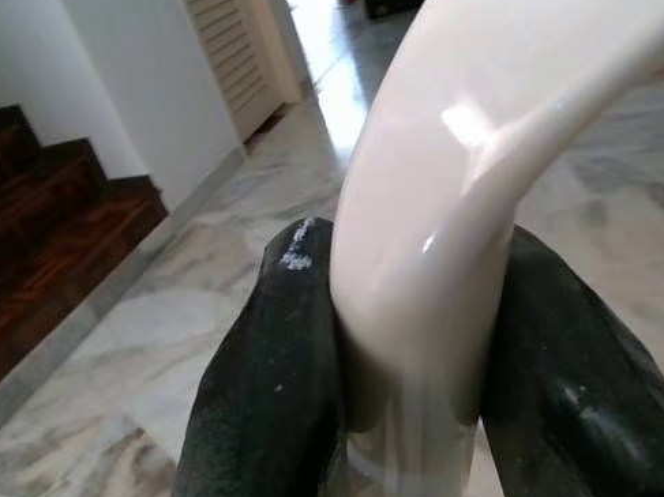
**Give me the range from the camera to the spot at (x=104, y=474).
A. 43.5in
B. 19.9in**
A

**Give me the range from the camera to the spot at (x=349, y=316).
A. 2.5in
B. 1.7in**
A

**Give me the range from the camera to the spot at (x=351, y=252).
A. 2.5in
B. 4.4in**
A

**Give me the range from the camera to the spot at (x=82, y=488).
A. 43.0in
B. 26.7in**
A

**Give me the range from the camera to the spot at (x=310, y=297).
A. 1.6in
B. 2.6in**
B

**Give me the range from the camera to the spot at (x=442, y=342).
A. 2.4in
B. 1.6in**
A

